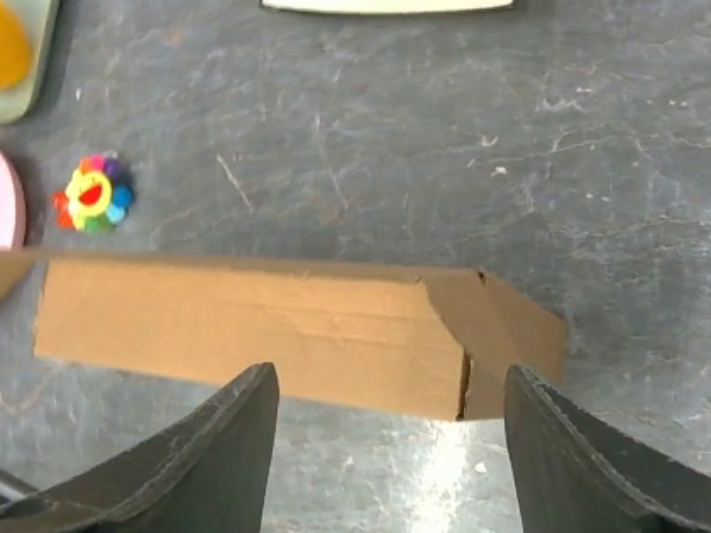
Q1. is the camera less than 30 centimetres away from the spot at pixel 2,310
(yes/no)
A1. no

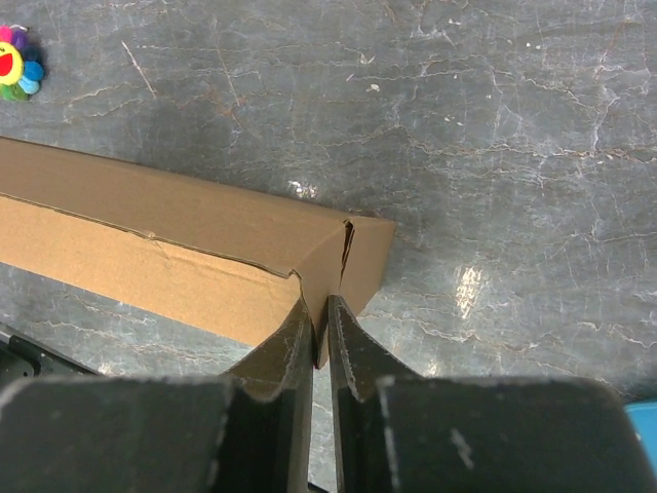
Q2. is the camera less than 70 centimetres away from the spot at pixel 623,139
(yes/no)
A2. yes

